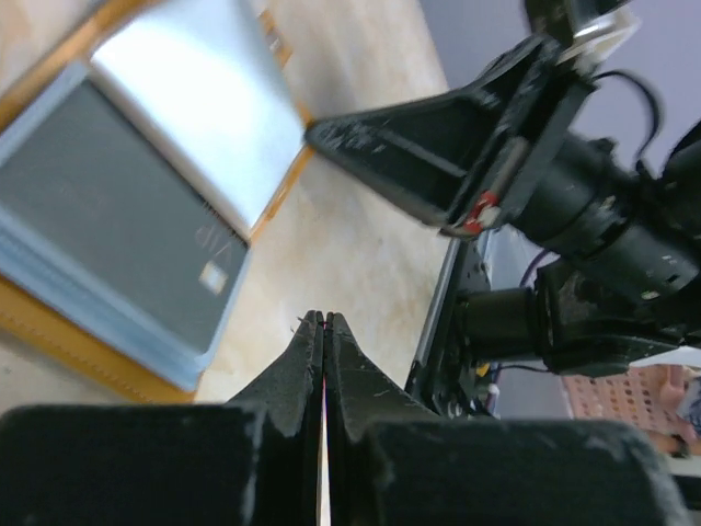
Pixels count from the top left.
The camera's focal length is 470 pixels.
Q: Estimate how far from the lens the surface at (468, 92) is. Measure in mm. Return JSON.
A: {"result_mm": 231}
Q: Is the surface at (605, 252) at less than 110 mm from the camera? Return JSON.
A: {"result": false}
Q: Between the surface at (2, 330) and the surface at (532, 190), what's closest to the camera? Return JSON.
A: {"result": "surface at (2, 330)"}
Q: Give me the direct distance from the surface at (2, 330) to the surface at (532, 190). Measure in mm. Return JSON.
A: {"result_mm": 215}
